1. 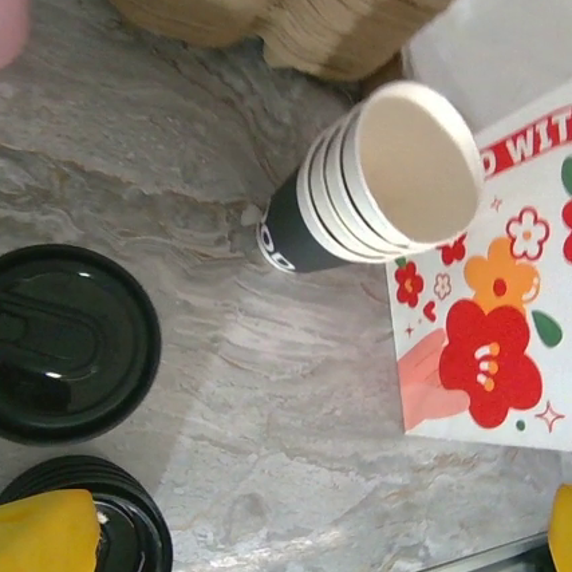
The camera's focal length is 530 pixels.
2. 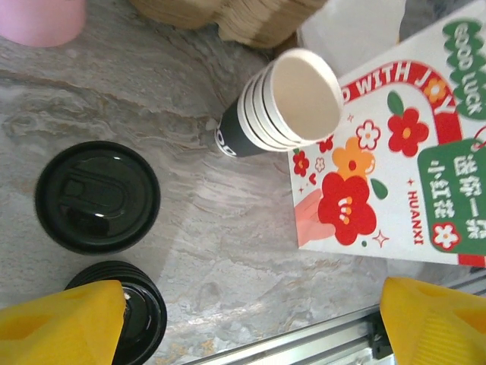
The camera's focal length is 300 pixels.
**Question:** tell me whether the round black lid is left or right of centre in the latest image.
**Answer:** left

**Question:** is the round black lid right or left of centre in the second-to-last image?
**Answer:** left

